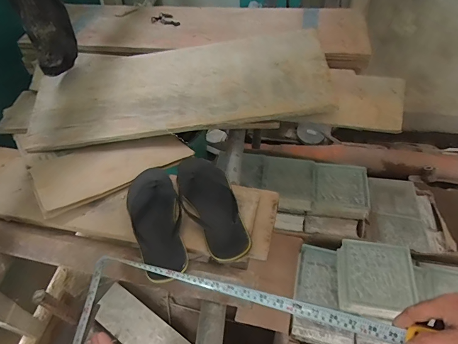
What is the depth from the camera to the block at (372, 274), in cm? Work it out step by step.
Edge pixels: (337, 279), (415, 279)
Physical size parallel to the image plane ≈ 22.2 cm
Apparent size = 415 - 337 = 78 px
Focal length ≈ 330 px
Depth = focal length × physical size / apparent size = 330 × 22.2 / 78 = 93.9 cm
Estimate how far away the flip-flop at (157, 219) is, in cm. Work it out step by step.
Edge pixels: (148, 168), (175, 271)
Physical size parallel to the image plane ≈ 20.9 cm
Apparent size = √((175 - 148)² + (271 - 168)²) = 106 px
Depth = focal length × physical size / apparent size = 330 × 20.9 / 106 = 65.1 cm
